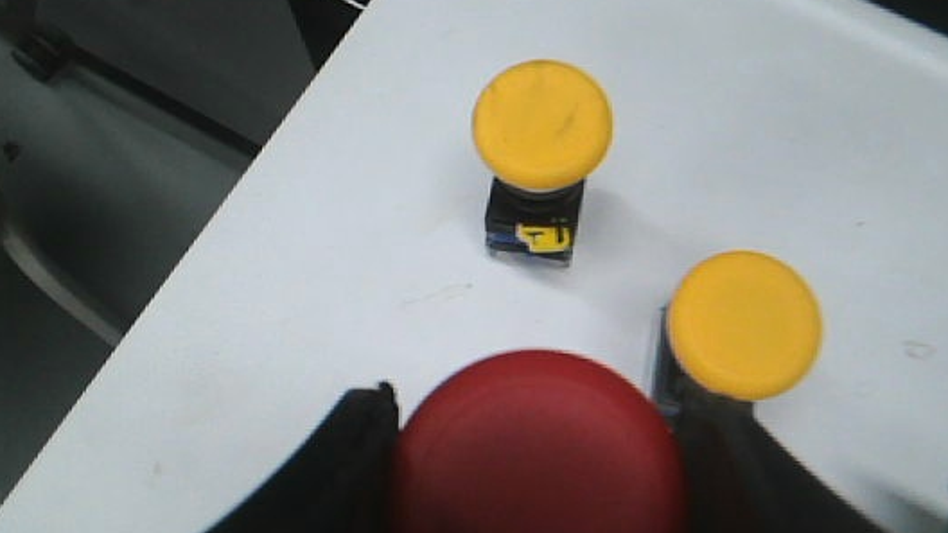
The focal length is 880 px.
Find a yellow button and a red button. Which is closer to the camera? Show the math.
Yellow button: pixel (541, 122), depth ≈ 23.5 cm
Red button: pixel (541, 494), depth ≈ 10.9 cm
Compare the depths: 10.9 < 23.5
Closer to the camera: red button
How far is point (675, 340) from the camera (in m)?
0.22
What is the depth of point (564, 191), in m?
0.25
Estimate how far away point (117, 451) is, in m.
0.28
